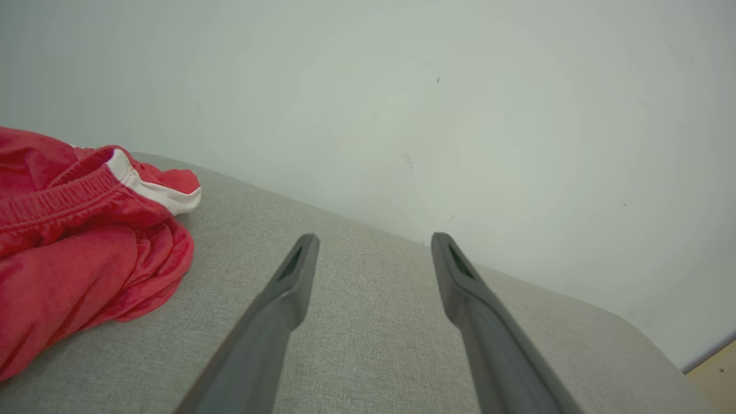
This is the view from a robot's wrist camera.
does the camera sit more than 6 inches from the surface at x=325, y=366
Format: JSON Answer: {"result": true}
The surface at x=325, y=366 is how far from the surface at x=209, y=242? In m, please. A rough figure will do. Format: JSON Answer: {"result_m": 0.16}
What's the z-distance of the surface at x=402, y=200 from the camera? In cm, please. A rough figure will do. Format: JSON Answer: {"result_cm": 64}
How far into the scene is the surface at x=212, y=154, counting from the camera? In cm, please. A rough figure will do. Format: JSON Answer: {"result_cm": 58}
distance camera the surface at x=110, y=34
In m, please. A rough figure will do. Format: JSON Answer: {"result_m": 0.48}
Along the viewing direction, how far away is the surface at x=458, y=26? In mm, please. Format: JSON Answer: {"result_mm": 491}
